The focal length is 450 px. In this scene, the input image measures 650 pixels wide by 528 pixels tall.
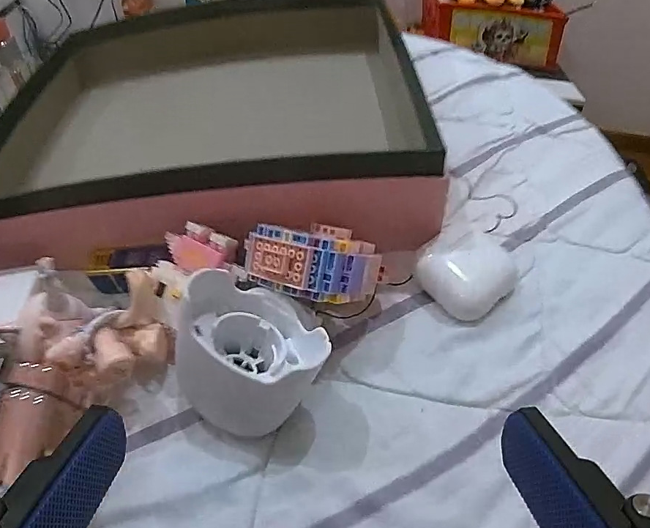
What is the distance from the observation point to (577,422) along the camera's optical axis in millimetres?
159

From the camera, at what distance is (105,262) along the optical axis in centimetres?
21.1

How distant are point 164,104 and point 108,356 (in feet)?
0.77

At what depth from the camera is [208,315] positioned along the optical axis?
0.16 m

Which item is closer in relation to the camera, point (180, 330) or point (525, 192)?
point (180, 330)

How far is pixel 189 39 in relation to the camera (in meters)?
0.35

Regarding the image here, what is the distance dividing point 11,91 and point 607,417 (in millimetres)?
1315

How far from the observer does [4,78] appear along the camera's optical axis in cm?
87.8

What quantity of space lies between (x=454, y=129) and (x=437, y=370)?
17.1cm

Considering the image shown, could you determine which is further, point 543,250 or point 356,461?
point 543,250

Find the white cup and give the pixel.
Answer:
(247, 361)

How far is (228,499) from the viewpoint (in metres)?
0.15

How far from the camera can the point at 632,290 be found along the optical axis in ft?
0.65

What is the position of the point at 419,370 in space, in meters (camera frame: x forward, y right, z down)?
(0.182, 0.040, 0.044)

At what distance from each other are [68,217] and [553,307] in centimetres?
23.9

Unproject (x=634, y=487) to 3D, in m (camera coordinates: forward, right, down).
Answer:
(0.136, 0.128, 0.089)

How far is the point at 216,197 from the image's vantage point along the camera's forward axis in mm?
193

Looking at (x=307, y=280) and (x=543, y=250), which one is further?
(x=543, y=250)
